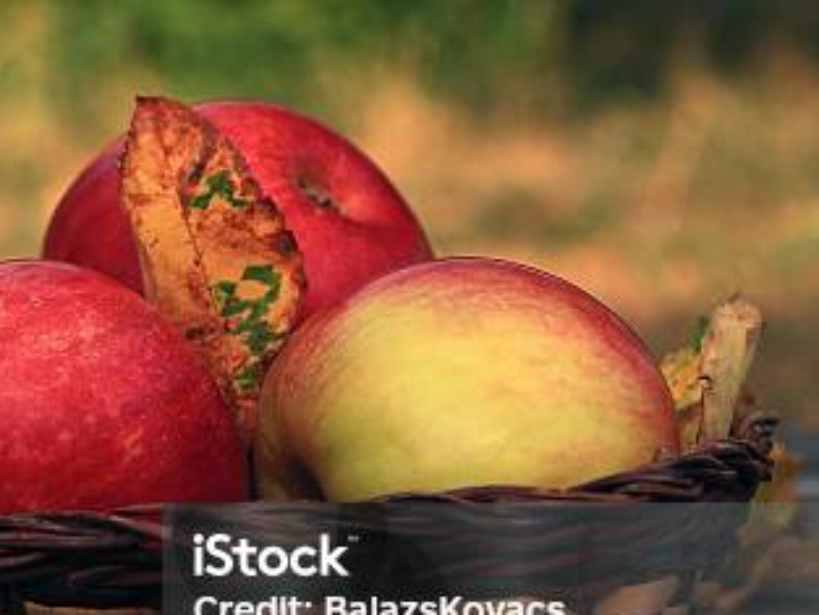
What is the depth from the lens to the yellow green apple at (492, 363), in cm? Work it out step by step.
Edges: (253, 434), (674, 408)
Real size across the line of sight ≈ 7.3 cm
Size in the image = √((674 − 253)² + (434 − 408)²) = 422 px
Focal length ≈ 6590 px
Distance from the camera = focal length × real size ÷ size in the image = 6590 × 7.3 ÷ 422 = 114.0 cm
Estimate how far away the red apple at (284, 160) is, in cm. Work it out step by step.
Edges: (58, 199), (433, 255)
Real size across the line of sight ≈ 7.0 cm
Size in the image = √((433 − 58)² + (255 − 199)²) = 379 px
Distance from the camera = focal length × real size ÷ size in the image = 6590 × 7.0 ÷ 379 = 121.7 cm
